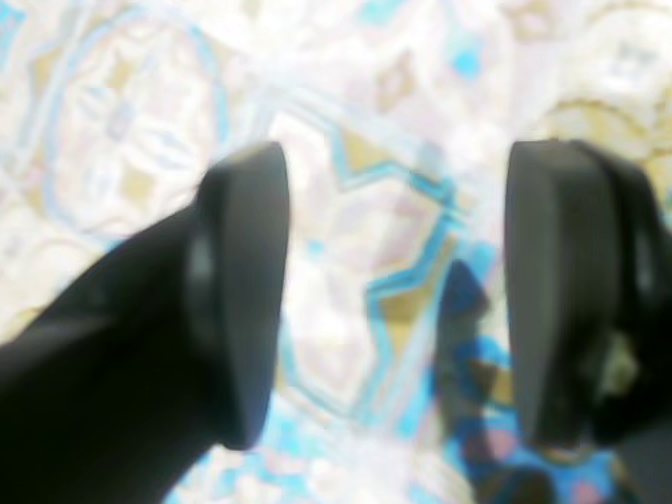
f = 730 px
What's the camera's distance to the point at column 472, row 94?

203mm.

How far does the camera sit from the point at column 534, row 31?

194mm.

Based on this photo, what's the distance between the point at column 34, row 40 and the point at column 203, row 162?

105mm.

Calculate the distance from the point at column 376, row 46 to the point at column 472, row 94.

36mm.

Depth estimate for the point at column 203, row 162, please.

252mm.

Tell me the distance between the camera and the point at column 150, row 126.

267mm.

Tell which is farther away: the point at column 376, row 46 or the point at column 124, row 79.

The point at column 124, row 79.

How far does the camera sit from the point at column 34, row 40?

303mm.

